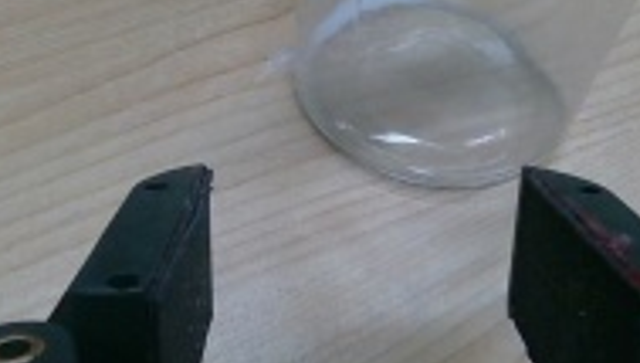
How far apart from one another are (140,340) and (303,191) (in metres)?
0.11

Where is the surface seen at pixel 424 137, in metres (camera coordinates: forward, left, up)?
(0.179, -0.025, 0.011)

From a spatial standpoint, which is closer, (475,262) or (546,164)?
(475,262)

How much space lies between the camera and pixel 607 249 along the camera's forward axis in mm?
81

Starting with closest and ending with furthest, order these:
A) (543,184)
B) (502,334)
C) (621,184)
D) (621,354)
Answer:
(621,354)
(543,184)
(502,334)
(621,184)

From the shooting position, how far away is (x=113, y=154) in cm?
18.6

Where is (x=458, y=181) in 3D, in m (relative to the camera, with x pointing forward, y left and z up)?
(0.188, -0.035, 0.000)

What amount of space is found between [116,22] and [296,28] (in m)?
0.05

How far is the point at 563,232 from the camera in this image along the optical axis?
0.09m

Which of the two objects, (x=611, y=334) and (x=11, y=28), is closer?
(x=611, y=334)

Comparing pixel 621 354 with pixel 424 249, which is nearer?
pixel 621 354

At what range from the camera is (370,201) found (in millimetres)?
185

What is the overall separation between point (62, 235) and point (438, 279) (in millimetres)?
88

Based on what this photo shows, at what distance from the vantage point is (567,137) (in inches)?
7.99

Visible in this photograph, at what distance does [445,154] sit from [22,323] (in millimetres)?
129

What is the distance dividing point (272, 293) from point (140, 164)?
0.161 ft

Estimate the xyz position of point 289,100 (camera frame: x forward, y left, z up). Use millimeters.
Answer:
(203, 9, 22)

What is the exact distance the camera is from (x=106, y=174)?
7.15 inches

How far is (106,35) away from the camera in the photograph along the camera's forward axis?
0.21m

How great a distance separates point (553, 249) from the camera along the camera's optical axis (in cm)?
9.1

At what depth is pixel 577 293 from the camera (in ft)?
0.28

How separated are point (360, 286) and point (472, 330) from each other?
0.088 ft

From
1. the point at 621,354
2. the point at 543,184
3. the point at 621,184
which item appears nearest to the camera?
the point at 621,354
